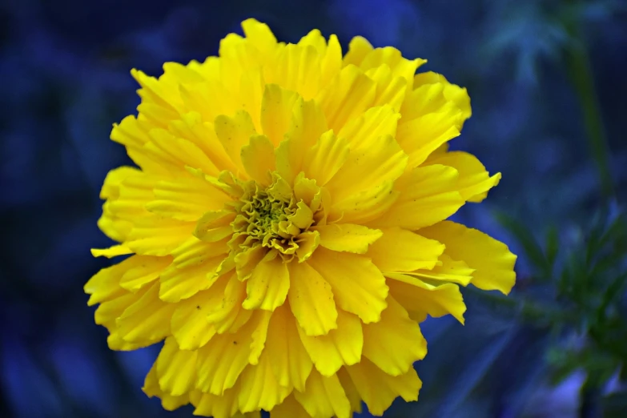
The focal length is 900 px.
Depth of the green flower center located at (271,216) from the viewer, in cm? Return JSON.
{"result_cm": 15.8}

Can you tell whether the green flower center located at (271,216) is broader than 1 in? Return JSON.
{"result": false}

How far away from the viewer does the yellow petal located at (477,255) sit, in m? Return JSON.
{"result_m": 0.151}

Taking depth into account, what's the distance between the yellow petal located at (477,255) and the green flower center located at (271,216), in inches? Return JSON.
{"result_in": 1.4}

